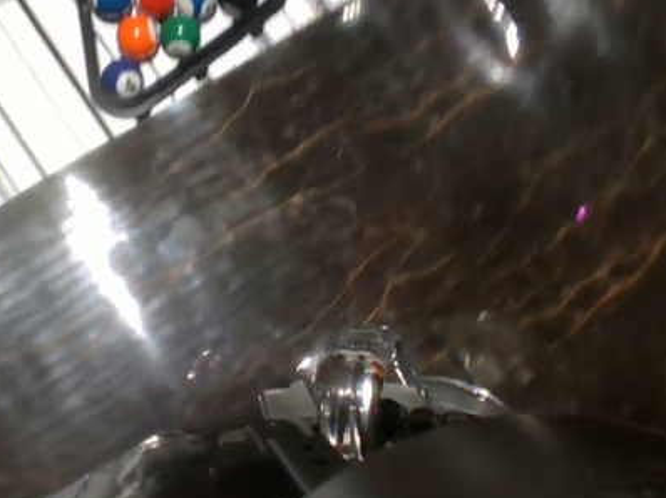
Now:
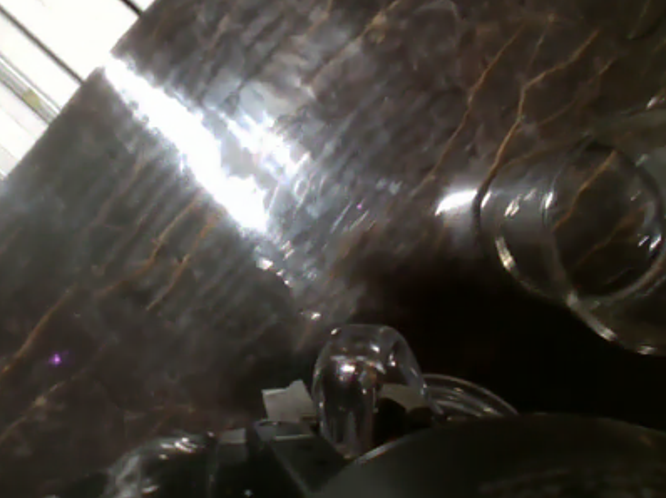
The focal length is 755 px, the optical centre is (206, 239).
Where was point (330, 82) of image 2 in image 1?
[248, 235]
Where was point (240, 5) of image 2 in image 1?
[193, 155]
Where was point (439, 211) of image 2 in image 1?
[308, 361]
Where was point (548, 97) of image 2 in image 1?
[407, 295]
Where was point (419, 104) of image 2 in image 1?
[310, 273]
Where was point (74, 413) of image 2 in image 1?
out of view
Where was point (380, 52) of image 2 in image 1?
[291, 224]
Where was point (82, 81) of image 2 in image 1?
[46, 174]
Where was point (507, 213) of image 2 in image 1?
hidden
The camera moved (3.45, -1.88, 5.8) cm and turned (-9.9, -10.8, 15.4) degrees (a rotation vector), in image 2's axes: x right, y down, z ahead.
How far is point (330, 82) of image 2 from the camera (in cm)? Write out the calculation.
Match in image 1: (248, 235)
Lens distortion: small
Without the rotation = (248, 235) rotated by (9.9, 10.8, -15.4) degrees = (374, 71)
Disparity in x = 374 - 330 = 44 px
Pixels from centre = 374 - 206 = 168 px
Depth = (focal length * move right - pixels from centre * move ahead) / disparity = (755 * 3.45 - 168 * 5.8) / 44 = (2604.75 - 974.4) / 44 = 1630.35 / 44 = 37.1 cm
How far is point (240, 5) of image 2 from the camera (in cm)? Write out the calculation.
Match in image 1: (193, 155)
Lens distortion: small
Without the rotation = (193, 155) rotated by (9.9, 10.8, -15.4) degrees = (296, 6)
Disparity in x = 296 - 240 = 56 px
Pixels from centre = 296 - 206 = 90 px
Depth = (focal length * move right - pixels from centre * move ahead) / disparity = (755 * 3.45 - 90 * 5.8) / 56 = (2604.75 - 522) / 56 = 2082.75 / 56 = 37.2 cm
